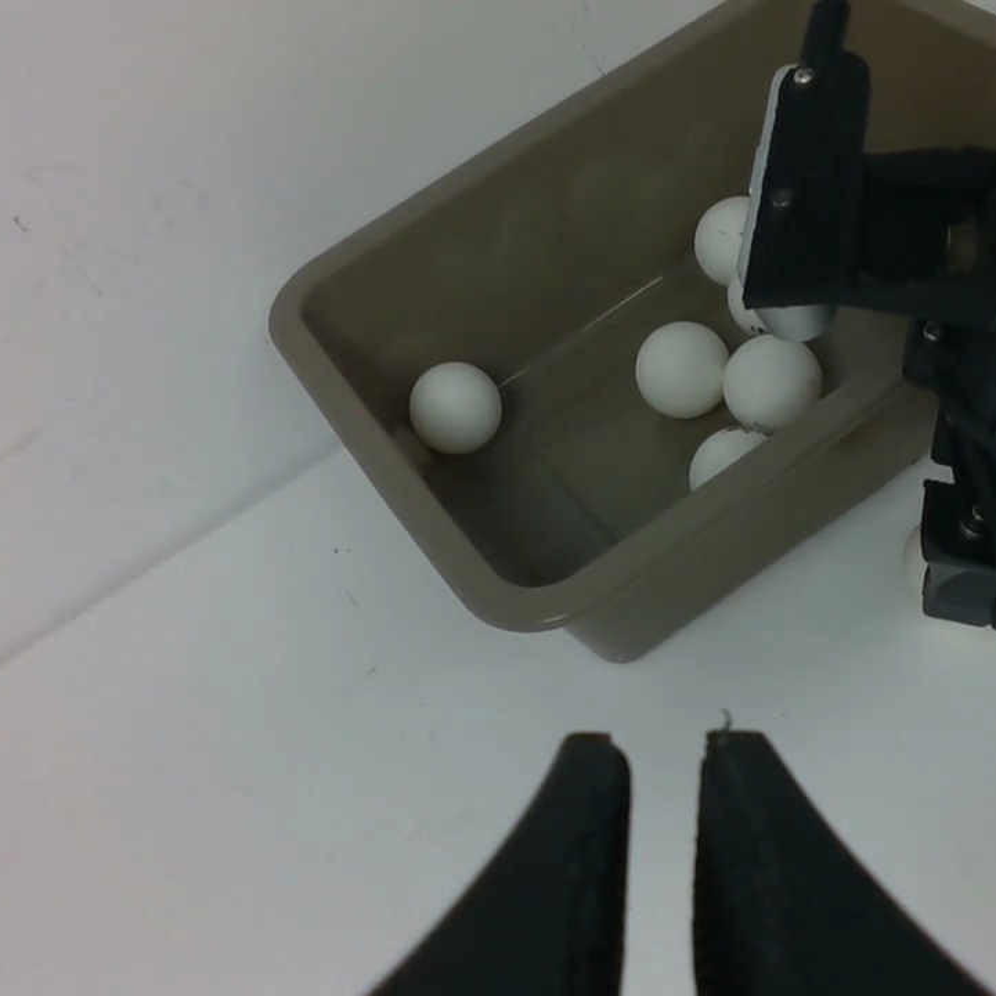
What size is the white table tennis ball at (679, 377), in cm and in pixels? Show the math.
True span: about 4.0 cm
Edge pixels: (673, 416), (688, 321)
Span in the image = sqrt((688 - 673)^2 + (416 - 321)^2) = 96 px
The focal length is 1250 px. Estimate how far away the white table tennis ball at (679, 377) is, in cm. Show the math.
Depth = focal length * true span / span in the image = 1250 * 4.0 / 96 = 52.1 cm
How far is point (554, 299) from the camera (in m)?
0.572
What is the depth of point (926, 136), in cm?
54.6
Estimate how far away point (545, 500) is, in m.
0.529
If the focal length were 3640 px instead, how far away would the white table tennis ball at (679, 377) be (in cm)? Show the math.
Depth = focal length * true span / span in the image = 3640 * 4.0 / 96 = 151.7 cm
